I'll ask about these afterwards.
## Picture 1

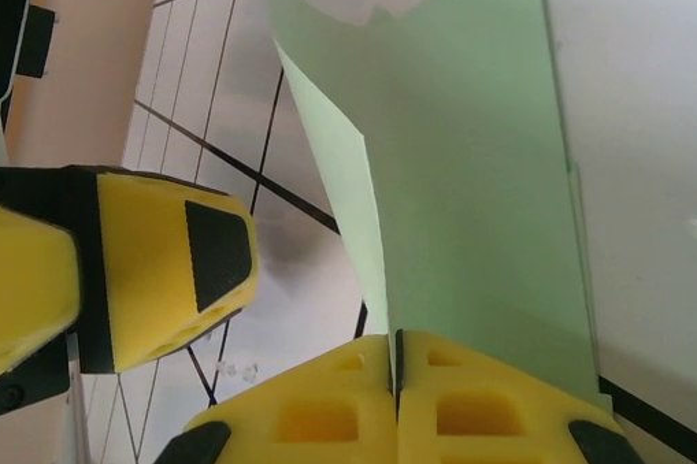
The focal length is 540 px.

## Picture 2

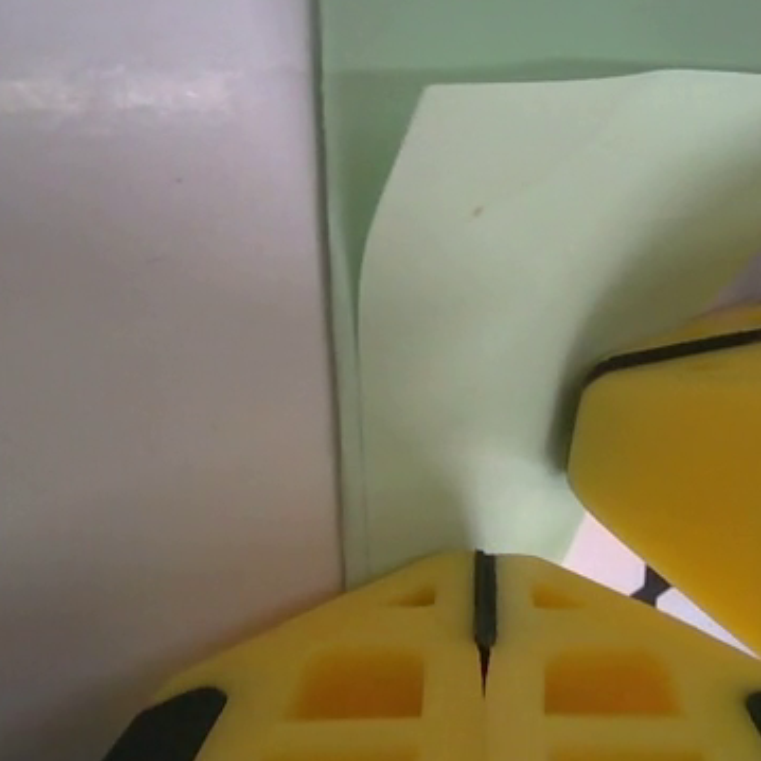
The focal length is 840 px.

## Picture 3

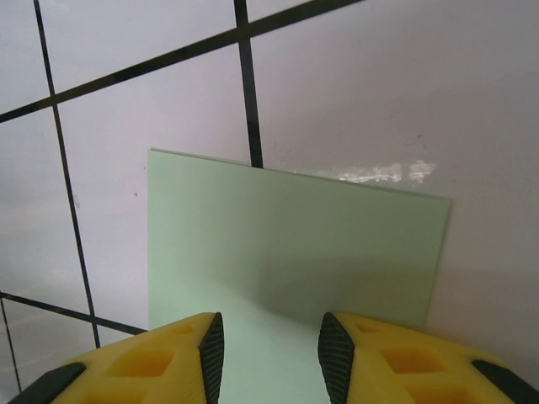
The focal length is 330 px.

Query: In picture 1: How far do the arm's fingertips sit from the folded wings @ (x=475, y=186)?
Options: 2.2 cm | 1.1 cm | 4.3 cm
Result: 4.3 cm
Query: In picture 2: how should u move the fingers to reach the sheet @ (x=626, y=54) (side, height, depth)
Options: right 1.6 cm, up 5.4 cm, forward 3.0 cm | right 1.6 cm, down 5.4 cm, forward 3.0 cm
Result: right 1.6 cm, up 5.4 cm, forward 3.0 cm
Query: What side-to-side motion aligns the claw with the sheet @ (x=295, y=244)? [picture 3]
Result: Right 0.5 cm
